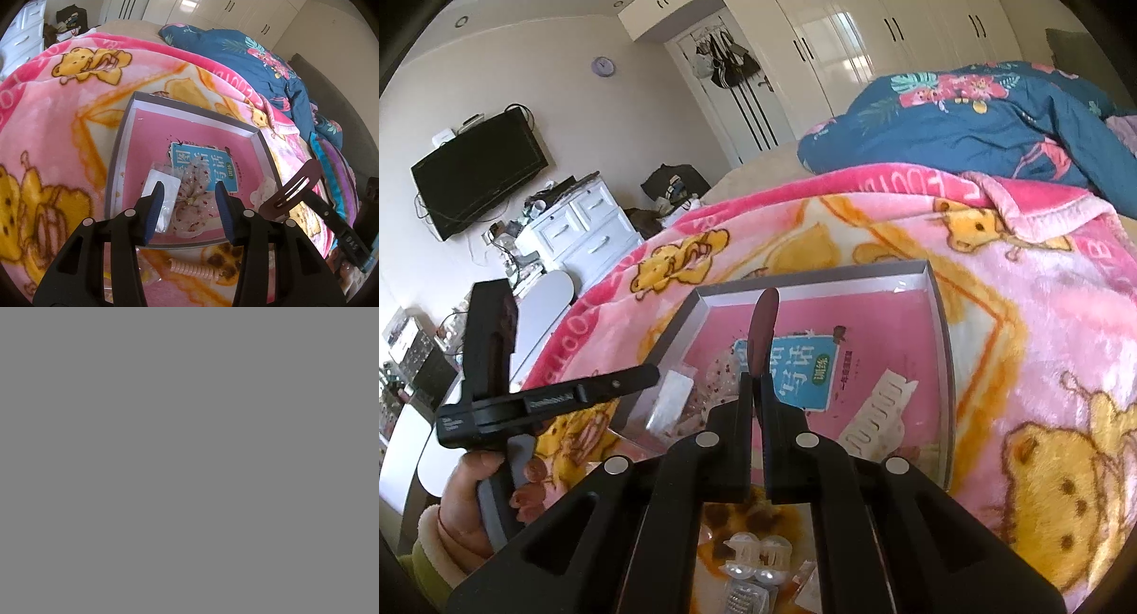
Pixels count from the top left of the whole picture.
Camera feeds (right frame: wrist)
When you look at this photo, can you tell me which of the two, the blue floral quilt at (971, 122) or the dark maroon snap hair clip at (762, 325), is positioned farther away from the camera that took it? Probably the blue floral quilt.
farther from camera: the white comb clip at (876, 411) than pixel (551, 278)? No
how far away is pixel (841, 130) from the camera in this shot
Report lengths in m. 0.528 m.
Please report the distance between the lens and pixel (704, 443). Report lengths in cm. Estimated at 7.8 cm.
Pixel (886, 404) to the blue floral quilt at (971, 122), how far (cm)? Close to 46.6 cm.
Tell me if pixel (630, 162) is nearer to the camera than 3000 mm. Yes
